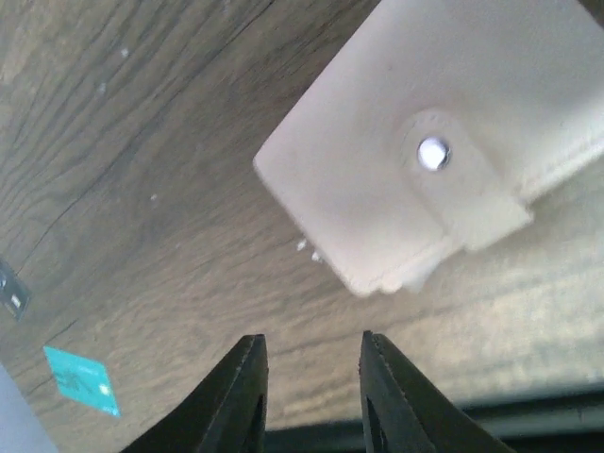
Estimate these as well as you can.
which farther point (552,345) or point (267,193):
Point (267,193)
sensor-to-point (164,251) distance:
0.211 m
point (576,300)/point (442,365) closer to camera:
Point (576,300)
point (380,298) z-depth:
0.161 m
